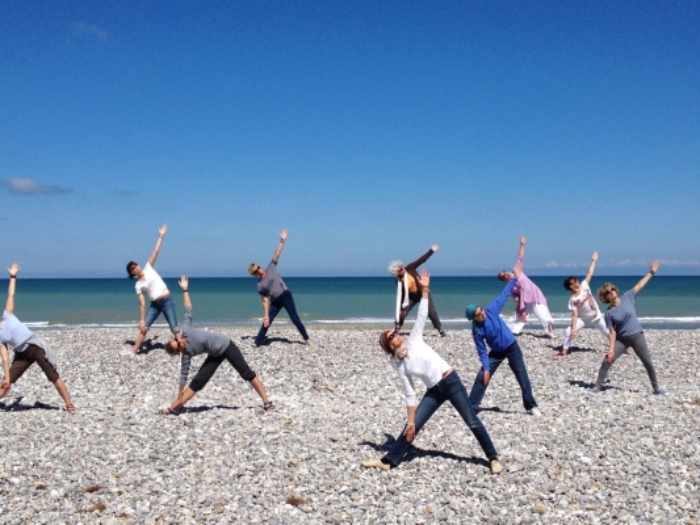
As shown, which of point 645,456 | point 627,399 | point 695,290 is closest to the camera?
point 645,456

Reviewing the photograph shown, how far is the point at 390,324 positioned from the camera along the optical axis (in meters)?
27.9

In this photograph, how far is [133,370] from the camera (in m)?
14.9

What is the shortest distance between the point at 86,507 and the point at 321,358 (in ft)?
31.0

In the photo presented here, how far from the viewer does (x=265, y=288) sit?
15564mm

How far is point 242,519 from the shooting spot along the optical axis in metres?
6.43

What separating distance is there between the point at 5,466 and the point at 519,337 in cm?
1413

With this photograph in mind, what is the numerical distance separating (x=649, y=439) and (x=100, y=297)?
5985 cm

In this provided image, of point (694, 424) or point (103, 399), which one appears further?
point (103, 399)

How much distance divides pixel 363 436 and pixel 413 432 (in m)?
1.90

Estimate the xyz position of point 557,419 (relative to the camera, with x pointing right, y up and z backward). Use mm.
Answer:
(3078, -2329, -9591)

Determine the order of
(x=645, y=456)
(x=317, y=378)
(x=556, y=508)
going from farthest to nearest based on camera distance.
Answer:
(x=317, y=378) → (x=645, y=456) → (x=556, y=508)

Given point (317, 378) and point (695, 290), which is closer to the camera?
point (317, 378)

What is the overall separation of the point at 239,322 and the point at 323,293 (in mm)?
41653

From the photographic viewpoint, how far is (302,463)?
7.83 meters

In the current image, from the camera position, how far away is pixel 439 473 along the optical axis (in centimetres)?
745

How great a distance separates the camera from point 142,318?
15470mm

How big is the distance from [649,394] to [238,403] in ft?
23.7

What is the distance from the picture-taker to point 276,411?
424 inches

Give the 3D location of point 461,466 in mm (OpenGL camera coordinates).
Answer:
(1308, -2390, -7606)

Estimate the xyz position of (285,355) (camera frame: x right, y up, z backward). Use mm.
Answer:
(-1592, -2307, -16332)

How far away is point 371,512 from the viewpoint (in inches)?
257
